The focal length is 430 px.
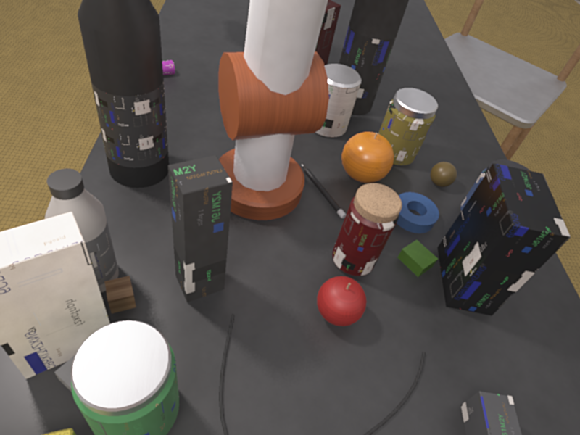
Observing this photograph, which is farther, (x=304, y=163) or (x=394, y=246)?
(x=304, y=163)

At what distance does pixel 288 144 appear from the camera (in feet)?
1.891

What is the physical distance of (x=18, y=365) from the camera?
0.411 meters

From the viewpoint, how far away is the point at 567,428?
0.489m

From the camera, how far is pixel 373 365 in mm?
503

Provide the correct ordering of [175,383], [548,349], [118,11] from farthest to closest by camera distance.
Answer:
[548,349] > [118,11] > [175,383]

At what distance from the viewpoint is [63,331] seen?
413 millimetres

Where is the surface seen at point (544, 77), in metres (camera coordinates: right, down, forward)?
(0.882, -0.483, 1.485)

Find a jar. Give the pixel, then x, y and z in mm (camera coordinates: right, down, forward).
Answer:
[408,123], at (192, -152, 695)

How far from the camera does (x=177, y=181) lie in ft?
1.288

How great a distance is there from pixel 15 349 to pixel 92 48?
323 mm

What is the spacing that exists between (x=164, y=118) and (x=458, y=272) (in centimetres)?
44.3

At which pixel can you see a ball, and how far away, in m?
(443, 174), 0.714 m

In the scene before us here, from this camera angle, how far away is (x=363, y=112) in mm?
854

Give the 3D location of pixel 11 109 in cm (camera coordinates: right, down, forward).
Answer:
(-106.3, -41.3, 163.7)

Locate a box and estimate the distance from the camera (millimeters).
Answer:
(200, 224), 425 millimeters

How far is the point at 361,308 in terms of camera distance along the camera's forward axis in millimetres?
503

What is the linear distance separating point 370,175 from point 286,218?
15.5 cm

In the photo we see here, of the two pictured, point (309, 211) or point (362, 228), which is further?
point (309, 211)

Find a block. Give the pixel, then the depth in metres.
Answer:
[119, 294], 0.483 metres

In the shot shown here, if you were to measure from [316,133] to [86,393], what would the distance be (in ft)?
1.896
